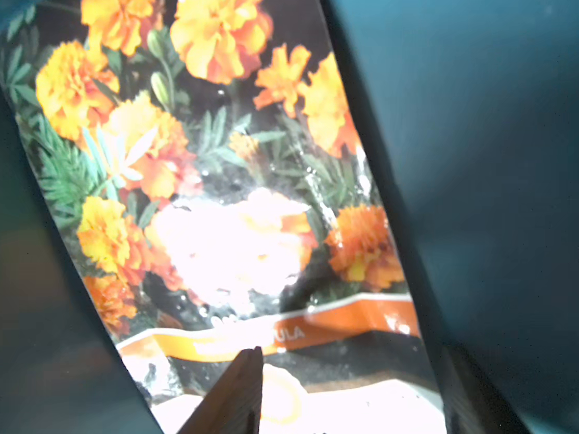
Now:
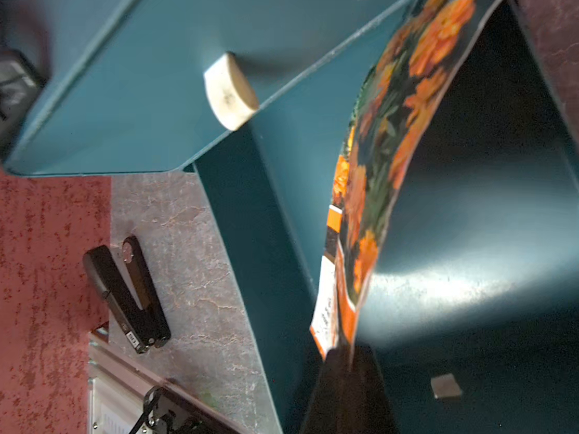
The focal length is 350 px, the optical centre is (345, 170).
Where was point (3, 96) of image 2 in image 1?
moved
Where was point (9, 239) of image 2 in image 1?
out of view
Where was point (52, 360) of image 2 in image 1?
out of view
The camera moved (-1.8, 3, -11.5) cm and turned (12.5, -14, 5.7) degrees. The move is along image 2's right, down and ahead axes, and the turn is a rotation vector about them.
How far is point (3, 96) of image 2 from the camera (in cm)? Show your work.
Same point in image 1: it moved, so can't triangulate
Depth by eye ≈ 12.1 cm
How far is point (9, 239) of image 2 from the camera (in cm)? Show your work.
Same point in image 1: out of view, so can't triangulate
Depth by eye ≈ 51.4 cm
